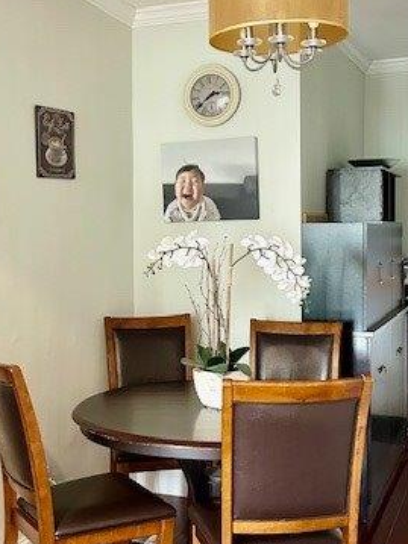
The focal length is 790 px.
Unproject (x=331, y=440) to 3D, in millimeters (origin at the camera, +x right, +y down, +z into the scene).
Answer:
(359, 474, 2256)

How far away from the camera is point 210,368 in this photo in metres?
2.88

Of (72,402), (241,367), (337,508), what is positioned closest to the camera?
(337,508)

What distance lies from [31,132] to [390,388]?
7.45 feet

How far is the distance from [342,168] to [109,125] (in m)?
1.27

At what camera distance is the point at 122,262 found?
3.96m

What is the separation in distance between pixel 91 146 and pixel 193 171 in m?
0.53

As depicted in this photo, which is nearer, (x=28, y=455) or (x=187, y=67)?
(x=28, y=455)

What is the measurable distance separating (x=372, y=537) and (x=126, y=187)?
2.02m

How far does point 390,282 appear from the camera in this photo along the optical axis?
14.3 feet

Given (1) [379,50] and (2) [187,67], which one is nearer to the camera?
(2) [187,67]

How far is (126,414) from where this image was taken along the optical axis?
286 centimetres

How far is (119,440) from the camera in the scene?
257cm

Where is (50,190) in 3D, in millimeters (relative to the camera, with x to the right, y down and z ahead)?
(-651, -348, 3367)

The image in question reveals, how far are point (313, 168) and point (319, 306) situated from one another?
719 millimetres

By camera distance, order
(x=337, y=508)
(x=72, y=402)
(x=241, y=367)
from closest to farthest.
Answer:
(x=337, y=508), (x=241, y=367), (x=72, y=402)

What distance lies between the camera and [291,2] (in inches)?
86.3

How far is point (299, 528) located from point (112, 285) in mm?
1858

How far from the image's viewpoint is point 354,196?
13.7 feet

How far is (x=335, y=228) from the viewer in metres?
3.74

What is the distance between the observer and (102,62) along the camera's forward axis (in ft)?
12.3

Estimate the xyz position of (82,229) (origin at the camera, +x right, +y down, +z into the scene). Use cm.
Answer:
(-55, -19, 361)

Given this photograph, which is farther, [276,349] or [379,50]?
[379,50]
